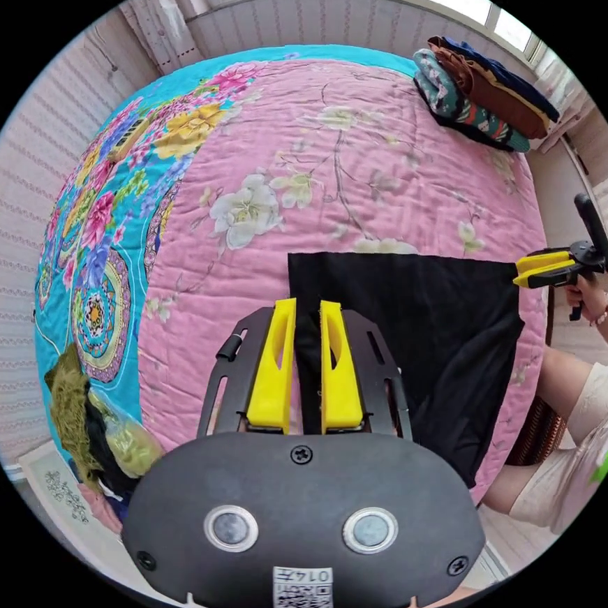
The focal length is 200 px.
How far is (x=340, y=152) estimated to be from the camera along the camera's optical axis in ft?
0.96

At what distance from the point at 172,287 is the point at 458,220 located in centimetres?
52.7

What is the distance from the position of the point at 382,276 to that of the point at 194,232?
0.33 metres

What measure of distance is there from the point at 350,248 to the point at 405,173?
0.645 ft

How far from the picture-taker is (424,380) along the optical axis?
0.26 meters

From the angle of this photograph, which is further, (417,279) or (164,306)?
(164,306)

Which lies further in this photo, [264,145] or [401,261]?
[264,145]

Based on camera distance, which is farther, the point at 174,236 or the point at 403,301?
the point at 174,236

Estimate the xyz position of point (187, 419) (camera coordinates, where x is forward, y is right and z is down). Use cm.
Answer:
(28.4, -21.3, 21.1)

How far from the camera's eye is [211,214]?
0.30m

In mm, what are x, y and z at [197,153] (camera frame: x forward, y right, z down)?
(326, -244, -339)

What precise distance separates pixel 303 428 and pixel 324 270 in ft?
0.80

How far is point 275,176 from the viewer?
295 mm

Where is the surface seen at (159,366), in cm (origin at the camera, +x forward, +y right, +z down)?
(29.3, -26.5, 11.4)

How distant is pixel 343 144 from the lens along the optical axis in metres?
0.29

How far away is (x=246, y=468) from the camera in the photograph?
43 millimetres

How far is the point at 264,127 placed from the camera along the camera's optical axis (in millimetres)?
315

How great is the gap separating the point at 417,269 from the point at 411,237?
0.05 meters

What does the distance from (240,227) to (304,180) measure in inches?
5.18

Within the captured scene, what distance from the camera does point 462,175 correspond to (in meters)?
0.27

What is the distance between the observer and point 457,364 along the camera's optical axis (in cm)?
25.5
